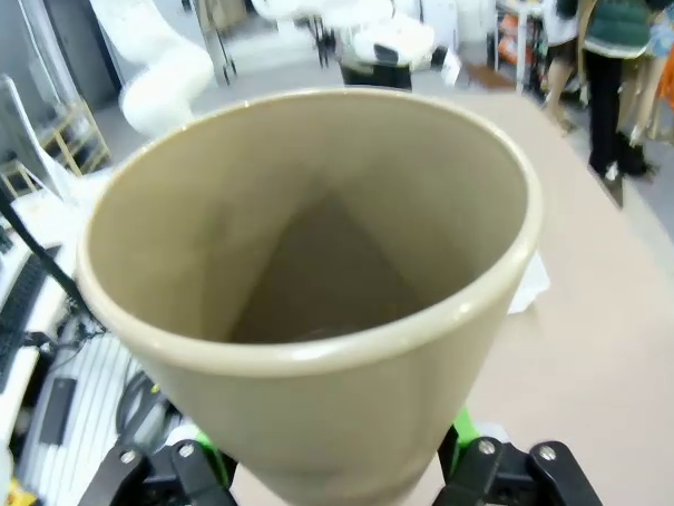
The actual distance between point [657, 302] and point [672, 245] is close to 1.58 m.
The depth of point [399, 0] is 3.25 m.
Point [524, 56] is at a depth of 2.42 m.
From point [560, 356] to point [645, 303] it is 0.16 m.
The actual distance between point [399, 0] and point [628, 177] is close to 2.61 m.
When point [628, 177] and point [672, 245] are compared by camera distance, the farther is point [628, 177].
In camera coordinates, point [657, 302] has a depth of 0.43 m.
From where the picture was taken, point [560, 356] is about 0.41 m away.
